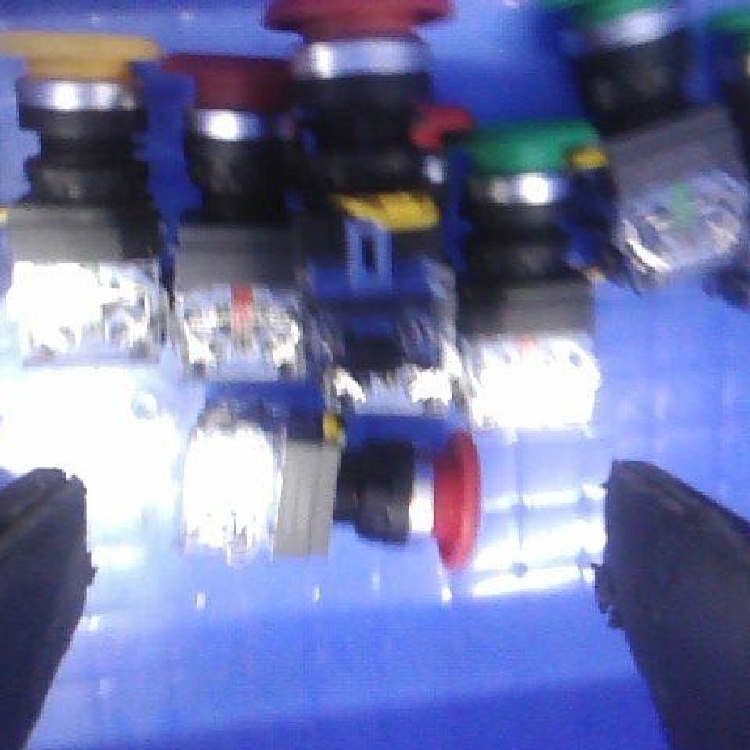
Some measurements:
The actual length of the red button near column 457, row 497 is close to 3.6 cm.
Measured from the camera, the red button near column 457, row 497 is 19.9 cm away.
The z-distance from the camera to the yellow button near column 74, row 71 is 16.0 cm.
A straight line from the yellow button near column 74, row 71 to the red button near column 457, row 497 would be 13.4 cm long.
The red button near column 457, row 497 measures 1.2 cm across.
